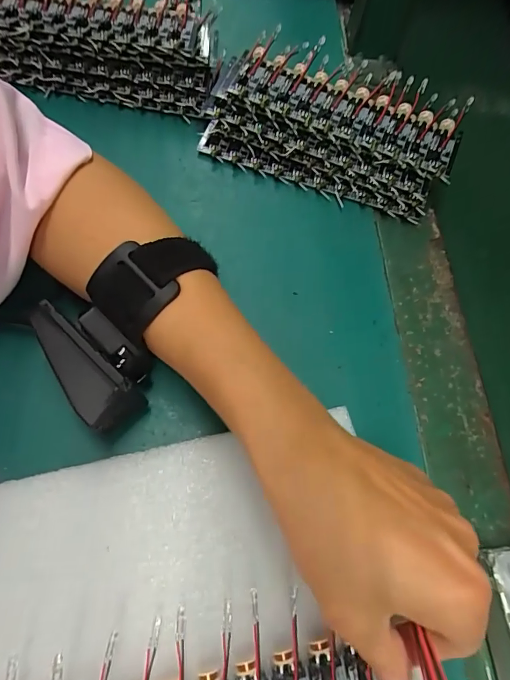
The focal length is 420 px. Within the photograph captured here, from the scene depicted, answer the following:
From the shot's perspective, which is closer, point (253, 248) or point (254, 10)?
point (253, 248)

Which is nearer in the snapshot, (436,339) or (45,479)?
(45,479)

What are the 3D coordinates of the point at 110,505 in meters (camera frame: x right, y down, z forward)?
(-0.068, 0.077, 0.195)

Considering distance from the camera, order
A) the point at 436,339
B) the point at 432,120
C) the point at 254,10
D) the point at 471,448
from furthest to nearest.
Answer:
the point at 254,10 → the point at 432,120 → the point at 436,339 → the point at 471,448

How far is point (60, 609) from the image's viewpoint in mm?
179

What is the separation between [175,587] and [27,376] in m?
0.14

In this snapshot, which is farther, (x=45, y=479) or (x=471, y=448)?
(x=471, y=448)

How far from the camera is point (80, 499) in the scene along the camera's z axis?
19.5cm

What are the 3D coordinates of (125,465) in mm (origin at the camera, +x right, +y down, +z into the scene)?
(-63, 61, 204)

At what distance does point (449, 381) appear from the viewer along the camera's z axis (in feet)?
0.83

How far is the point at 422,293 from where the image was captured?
27.5 centimetres

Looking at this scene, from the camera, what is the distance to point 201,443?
0.21 metres

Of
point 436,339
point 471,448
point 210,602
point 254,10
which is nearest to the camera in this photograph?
point 210,602

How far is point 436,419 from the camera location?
241 millimetres

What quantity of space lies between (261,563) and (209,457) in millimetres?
54

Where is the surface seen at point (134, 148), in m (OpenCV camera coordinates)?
(-0.095, -0.151, 0.330)

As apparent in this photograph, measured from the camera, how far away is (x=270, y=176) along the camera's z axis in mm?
299

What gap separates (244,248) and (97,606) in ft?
0.70

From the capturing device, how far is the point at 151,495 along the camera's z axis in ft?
0.66

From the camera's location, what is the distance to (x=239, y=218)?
0.29 m

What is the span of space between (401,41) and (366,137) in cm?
16.4

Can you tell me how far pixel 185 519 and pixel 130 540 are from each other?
1.02 inches

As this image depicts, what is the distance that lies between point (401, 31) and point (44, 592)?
1.546 ft
